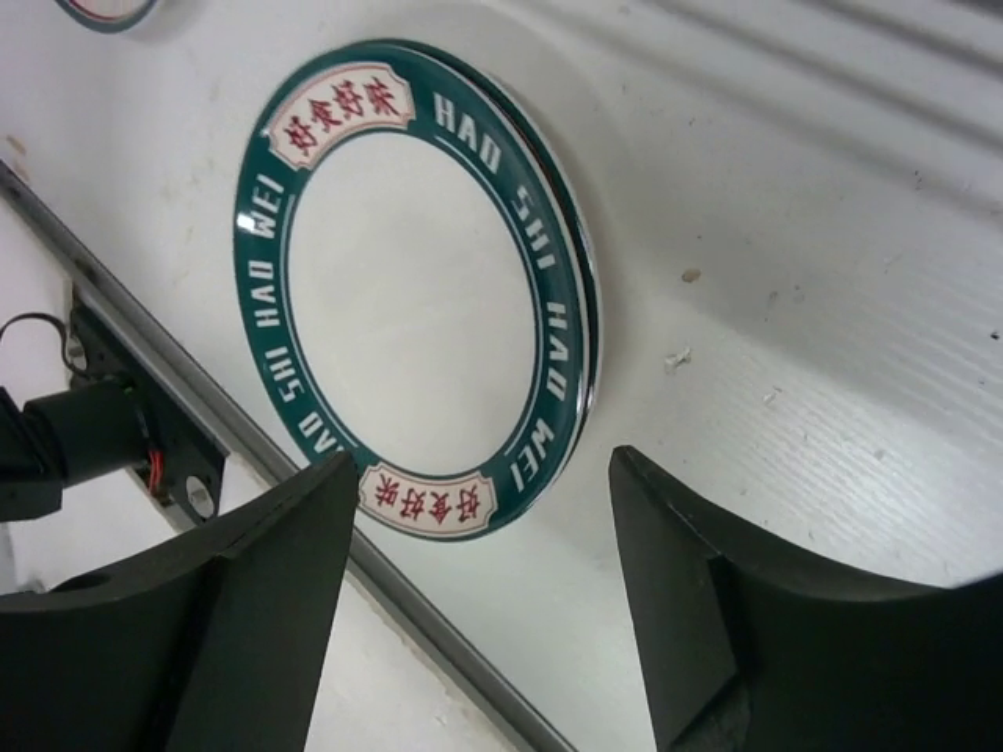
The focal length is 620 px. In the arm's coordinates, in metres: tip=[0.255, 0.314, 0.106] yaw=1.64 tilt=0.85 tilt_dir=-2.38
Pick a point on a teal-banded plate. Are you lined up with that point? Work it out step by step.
Teal-banded plate: at (419, 304)
Going straight down, the gripper lands at: (581, 409)
Offset right in the image ≈ -0.081 m
Offset up in the image ≈ 0.024 m
Image right, in the arm's axes = (cos(yaw), sin(yaw)) = (cos(1.64), sin(1.64)) = (-0.069, 0.998)
Image up, in the arm's axes = (-sin(yaw), cos(yaw)) = (-0.998, -0.069)
Move = offset right · image right + offset up · image up = -0.081 · (-0.069, 0.998) + 0.024 · (-0.998, -0.069) = (-0.018, -0.082) m
Goal = tip + move = (0.255, 0.314) + (-0.018, -0.082) = (0.237, 0.232) m
Distance to move = √((-0.018)² + (-0.082)²) = 0.084 m
Lined up (within 0.02 m)? 0.084 ≥ 0.02, so no
